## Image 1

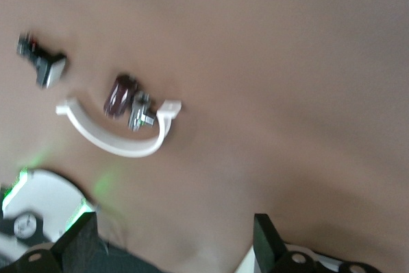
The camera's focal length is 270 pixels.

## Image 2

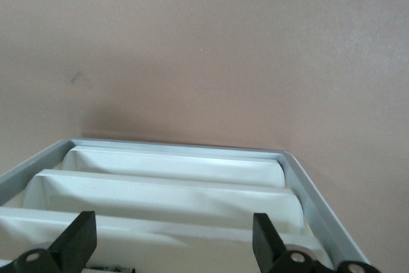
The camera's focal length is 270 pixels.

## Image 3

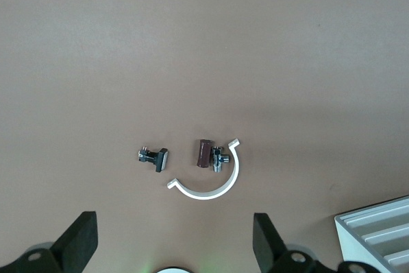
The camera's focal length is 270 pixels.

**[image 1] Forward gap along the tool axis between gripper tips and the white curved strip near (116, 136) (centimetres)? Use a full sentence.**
Depth-wise, along the approach, the white curved strip near (116, 136) lies in front of the fingers by 27 centimeters.

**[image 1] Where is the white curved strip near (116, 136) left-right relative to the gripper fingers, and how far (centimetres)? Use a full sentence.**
The TCP must translate sideways to align with the white curved strip near (116, 136), by 11 centimeters left.

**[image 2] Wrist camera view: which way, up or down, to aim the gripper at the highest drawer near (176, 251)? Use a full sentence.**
Pointing the TCP at the highest drawer near (176, 251) means moving it in the image down.

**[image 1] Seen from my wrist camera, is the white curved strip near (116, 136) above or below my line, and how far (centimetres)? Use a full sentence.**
In the gripper frame, the vertical correction needed to align with the white curved strip near (116, 136) is 2 centimeters up.

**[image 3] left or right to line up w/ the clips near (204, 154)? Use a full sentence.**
With the gripper as reference, the clips near (204, 154) sit to the right.

